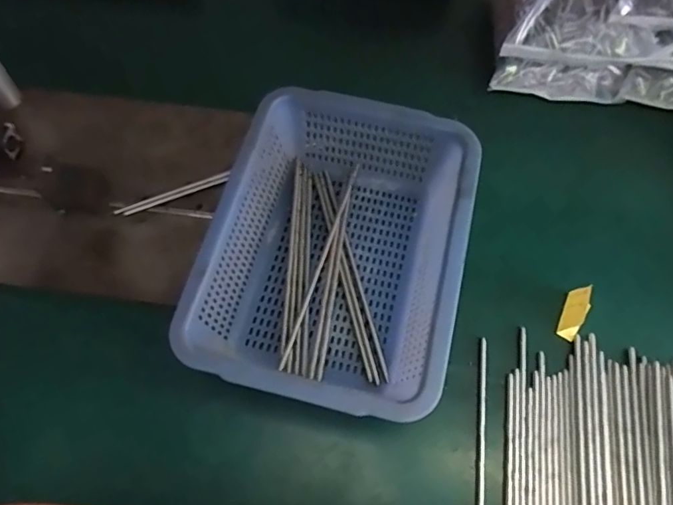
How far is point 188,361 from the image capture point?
416 millimetres

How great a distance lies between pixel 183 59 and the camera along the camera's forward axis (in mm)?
820

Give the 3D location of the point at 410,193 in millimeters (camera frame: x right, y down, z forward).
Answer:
(86, -68, 592)

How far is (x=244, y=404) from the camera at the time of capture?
0.489 meters

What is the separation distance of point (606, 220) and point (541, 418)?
289 mm

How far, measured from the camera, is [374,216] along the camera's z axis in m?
0.577

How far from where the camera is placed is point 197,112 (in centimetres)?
59.0

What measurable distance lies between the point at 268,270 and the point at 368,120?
0.615 feet

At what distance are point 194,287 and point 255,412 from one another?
0.455 feet

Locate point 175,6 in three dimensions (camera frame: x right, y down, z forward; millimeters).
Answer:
(-224, -343, 714)

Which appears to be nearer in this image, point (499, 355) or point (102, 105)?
point (499, 355)

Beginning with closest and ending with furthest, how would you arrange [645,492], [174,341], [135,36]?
[174,341] → [645,492] → [135,36]

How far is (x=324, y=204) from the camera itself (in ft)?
1.911

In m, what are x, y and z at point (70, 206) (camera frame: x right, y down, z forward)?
(-0.282, -0.049, 0.545)

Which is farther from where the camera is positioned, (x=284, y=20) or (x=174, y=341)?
(x=284, y=20)

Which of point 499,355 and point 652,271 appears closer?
point 499,355

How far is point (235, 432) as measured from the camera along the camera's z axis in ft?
1.593

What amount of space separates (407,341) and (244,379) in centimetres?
17.5

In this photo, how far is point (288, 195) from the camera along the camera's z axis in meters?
0.580

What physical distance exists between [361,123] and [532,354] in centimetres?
29.3

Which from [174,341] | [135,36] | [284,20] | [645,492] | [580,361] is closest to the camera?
[174,341]

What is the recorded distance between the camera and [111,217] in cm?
53.0

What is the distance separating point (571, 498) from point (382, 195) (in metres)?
0.348
